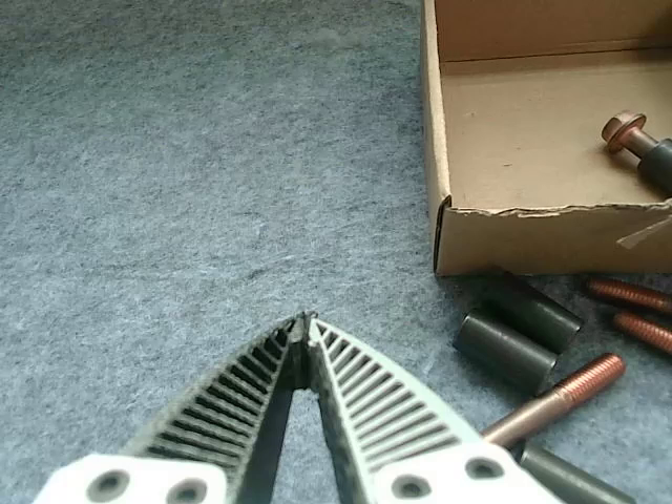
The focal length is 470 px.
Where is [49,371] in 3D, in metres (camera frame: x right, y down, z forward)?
(-0.125, 0.052, 0.208)

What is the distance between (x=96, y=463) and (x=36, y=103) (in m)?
0.329

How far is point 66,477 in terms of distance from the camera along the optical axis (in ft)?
0.236

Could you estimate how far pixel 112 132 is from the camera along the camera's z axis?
294mm

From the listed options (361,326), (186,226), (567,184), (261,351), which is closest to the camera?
(261,351)

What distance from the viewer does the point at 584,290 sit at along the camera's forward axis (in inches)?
7.57

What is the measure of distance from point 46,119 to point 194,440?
0.306 metres

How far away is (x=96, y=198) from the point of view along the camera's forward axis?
10.38 inches

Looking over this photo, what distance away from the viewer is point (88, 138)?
29.5cm

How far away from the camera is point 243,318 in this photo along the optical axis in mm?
208

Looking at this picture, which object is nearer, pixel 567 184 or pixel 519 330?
pixel 519 330

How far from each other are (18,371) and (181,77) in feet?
0.670

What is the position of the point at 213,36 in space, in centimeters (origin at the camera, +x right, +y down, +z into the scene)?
(-8.7, -15.5, 34.0)

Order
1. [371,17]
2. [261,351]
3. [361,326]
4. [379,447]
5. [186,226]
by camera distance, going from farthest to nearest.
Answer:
[371,17] → [186,226] → [361,326] → [261,351] → [379,447]

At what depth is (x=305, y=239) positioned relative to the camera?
22.8cm

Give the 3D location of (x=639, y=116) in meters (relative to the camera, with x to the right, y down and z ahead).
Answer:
(0.141, -0.063, 0.220)

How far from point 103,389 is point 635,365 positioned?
0.688ft

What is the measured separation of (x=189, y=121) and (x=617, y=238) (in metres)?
0.237

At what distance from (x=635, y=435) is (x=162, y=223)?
8.84 inches

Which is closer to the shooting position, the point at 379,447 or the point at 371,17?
the point at 379,447

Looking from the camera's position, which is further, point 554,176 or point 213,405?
point 554,176

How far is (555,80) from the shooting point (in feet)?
0.855

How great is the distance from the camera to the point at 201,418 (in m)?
0.090
